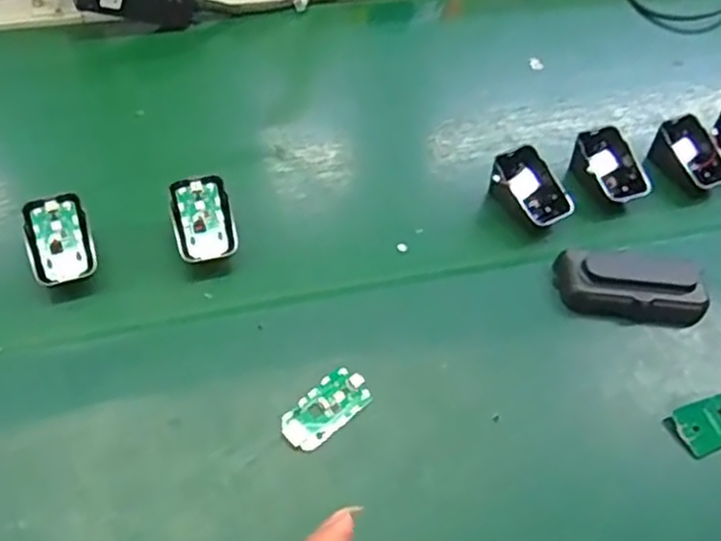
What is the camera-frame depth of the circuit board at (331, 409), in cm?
46.4
